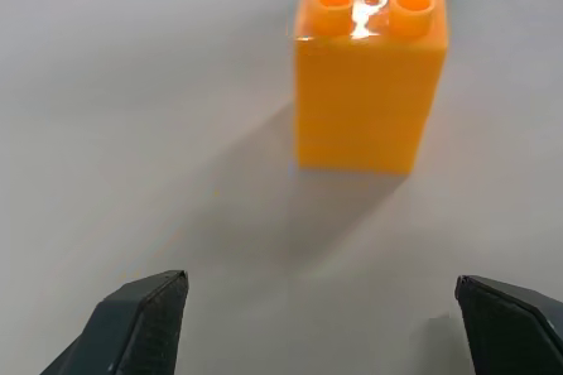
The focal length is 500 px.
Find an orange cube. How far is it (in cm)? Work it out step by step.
Pixel: (370, 33)
Edges: (296, 64), (442, 64)
Span in pixels = 442 − 296 = 146 px
Physical span ≈ 3.1 cm
Distance from the camera = focal length × physical span / span in pixels = 500 × 3.1 / 146 = 10.6 cm
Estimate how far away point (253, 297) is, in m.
0.115
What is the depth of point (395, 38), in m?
0.102
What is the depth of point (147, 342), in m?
0.074
